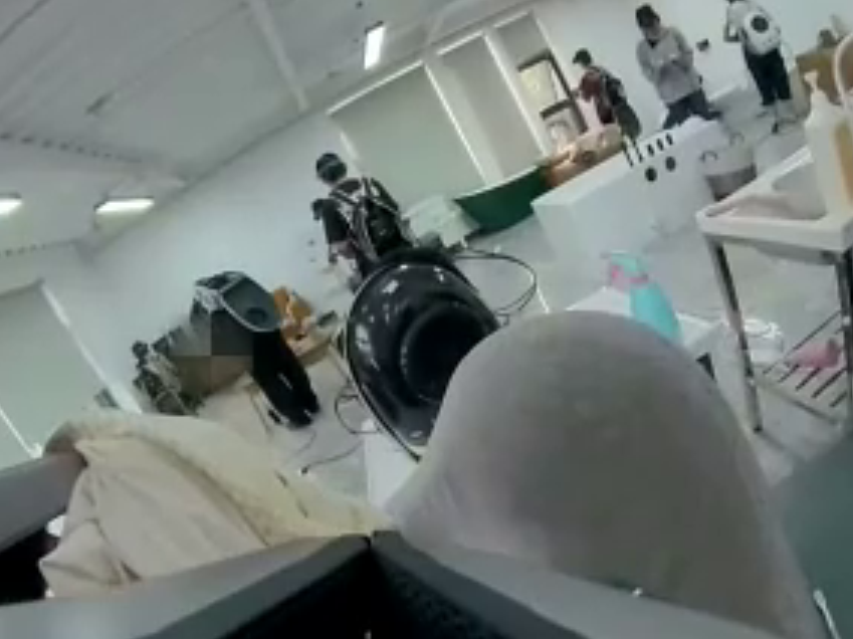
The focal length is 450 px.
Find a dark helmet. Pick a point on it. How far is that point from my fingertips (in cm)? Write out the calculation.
Where the fingertips would meet: pixel (347, 523), depth ~ 10.7 cm
Dark helmet: pixel (420, 314), depth ~ 76.7 cm
Ahead = object depth - fingertip depth = 76.7 - 10.7 = 66.0 cm
Right of the fingertips ~ 8.3 cm
Down from the fingertips ~ -4.3 cm
Distance = sqrt(ahead**2 + right**2 + down**2) = sqrt(66.0**2 + 8.3**2 + (-4.3)**2) = 66.7 cm
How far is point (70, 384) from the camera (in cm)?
492.0
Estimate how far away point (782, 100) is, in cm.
341.4
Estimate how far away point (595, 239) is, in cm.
299.5
